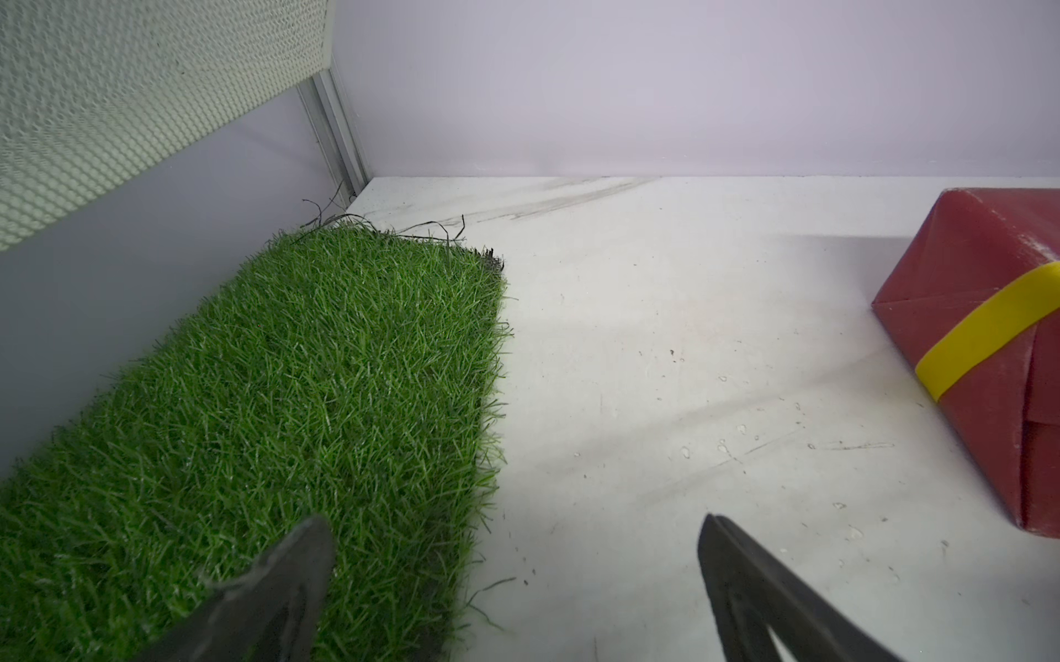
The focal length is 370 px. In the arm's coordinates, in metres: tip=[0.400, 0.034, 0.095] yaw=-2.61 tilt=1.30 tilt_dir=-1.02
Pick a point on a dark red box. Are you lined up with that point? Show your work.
Dark red box: at (947, 288)
Spot straight below the gripper: (537, 617)
Gap right in the image ≈ 0.210 m
Gap up in the image ≈ 0.110 m
Image right, in the arm's axes = (cos(yaw), sin(yaw)) = (cos(-2.61), sin(-2.61)) = (-0.862, -0.507)
Image up, in the arm's axes = (-sin(yaw), cos(yaw)) = (0.507, -0.862)
Move = gap right × image right + gap up × image up = 0.210 × (-0.862, -0.507) + 0.110 × (0.507, -0.862) = (-0.125, -0.201) m
Goal = tip + move = (0.400, 0.034) + (-0.125, -0.201) = (0.275, -0.167) m
Distance to move = √((-0.125)² + (-0.201)²) = 0.237 m
Lined up (within 0.02 m)? 0.237 ≥ 0.02, so no
